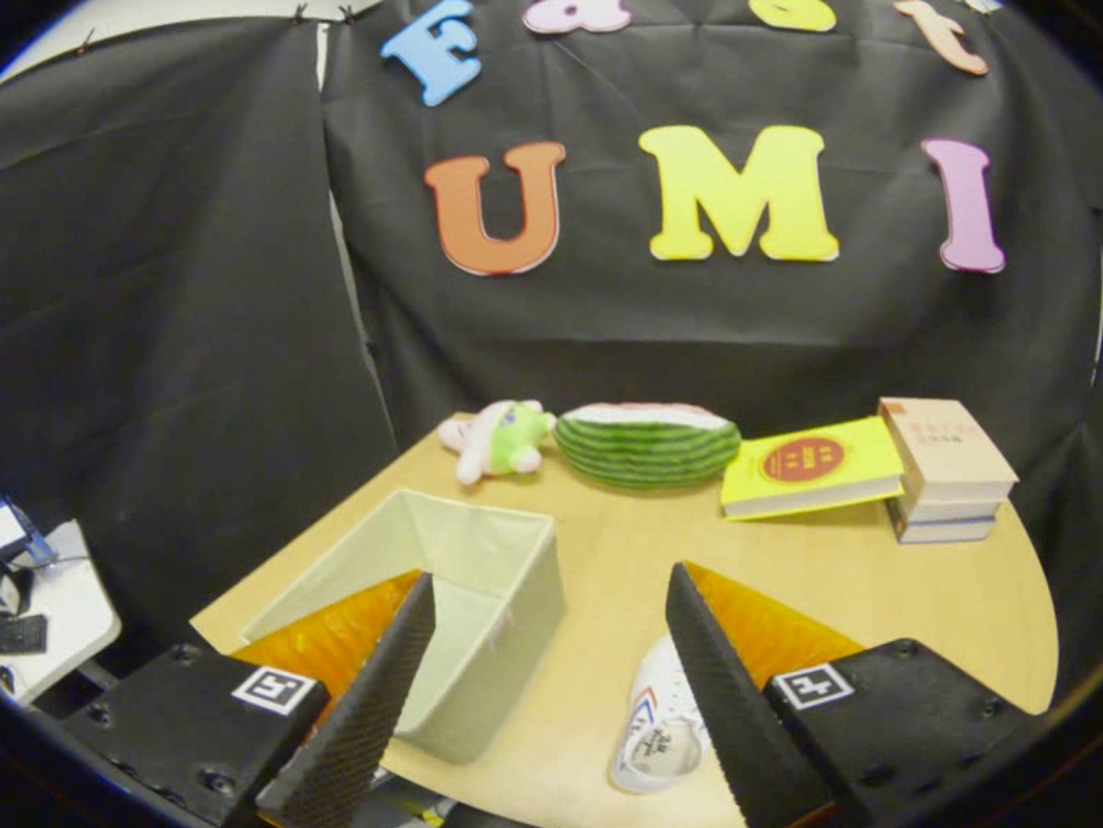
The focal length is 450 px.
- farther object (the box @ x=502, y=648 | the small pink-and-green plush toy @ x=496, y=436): The small pink-and-green plush toy.
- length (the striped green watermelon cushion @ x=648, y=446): 11.3 inches.
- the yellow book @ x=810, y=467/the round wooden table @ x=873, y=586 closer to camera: The round wooden table.
